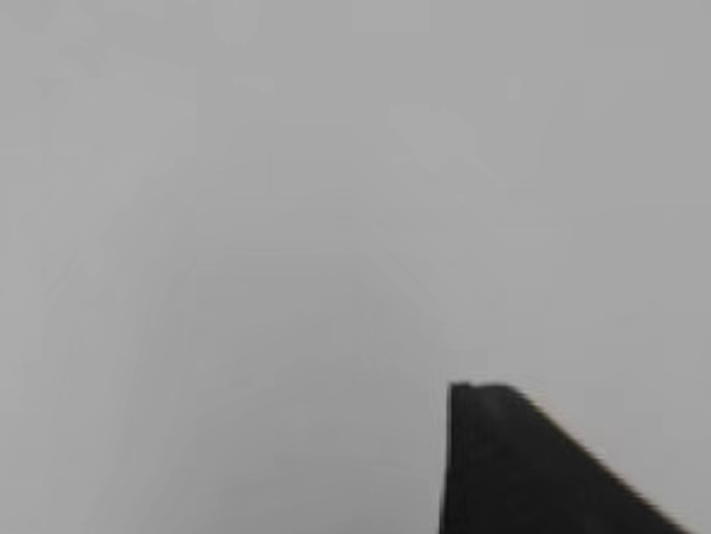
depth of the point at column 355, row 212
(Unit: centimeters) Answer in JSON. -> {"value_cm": 38.6}
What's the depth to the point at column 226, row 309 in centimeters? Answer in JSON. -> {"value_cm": 35.7}
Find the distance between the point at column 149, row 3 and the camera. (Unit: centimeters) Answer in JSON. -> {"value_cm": 42.0}
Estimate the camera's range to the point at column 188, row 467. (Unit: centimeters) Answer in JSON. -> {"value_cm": 32.7}
